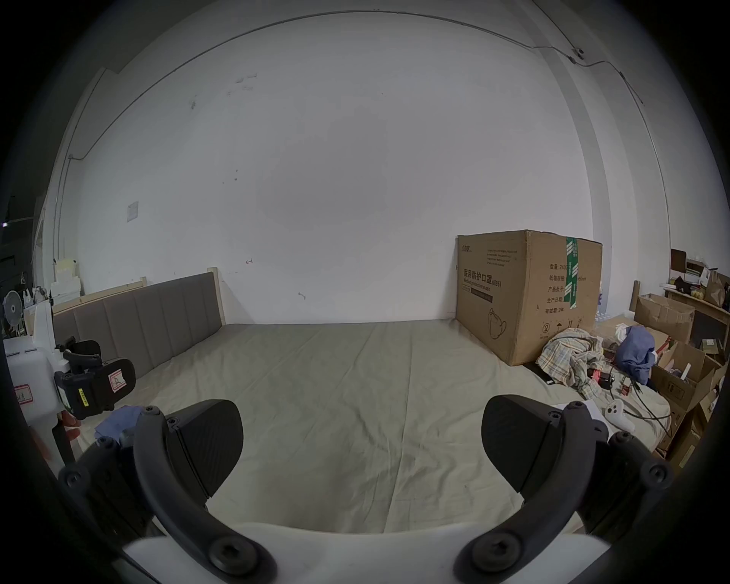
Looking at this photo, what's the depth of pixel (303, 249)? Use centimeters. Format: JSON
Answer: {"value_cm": 118.3}
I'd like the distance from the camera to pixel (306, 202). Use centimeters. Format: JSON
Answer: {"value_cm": 112.7}
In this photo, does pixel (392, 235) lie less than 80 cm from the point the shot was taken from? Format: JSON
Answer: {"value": false}
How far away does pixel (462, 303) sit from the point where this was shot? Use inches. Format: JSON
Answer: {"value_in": 45.2}
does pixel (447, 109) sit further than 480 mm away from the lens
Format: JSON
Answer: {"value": true}
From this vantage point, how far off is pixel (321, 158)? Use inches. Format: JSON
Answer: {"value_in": 42.2}
